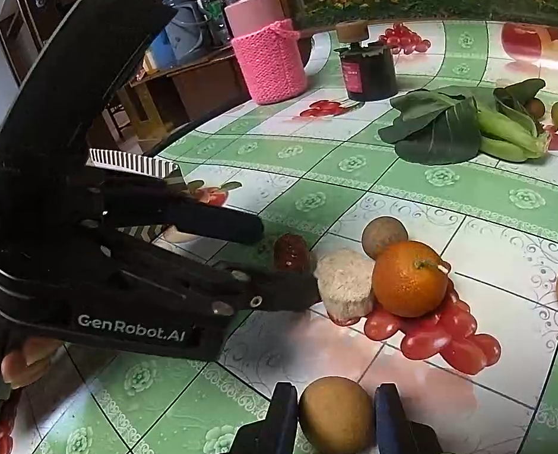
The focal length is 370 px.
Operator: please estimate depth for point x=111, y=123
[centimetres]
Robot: 414.3 cm
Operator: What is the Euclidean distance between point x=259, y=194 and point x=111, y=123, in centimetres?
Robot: 459.8 cm
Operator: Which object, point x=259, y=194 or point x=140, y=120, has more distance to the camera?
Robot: Point x=140, y=120
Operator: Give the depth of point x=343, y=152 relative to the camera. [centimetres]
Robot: 28.6 cm
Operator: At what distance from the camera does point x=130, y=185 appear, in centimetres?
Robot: 18.0 cm
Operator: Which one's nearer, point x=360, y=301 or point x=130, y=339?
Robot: Point x=130, y=339
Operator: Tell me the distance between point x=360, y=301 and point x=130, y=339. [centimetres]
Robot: 9.3 cm
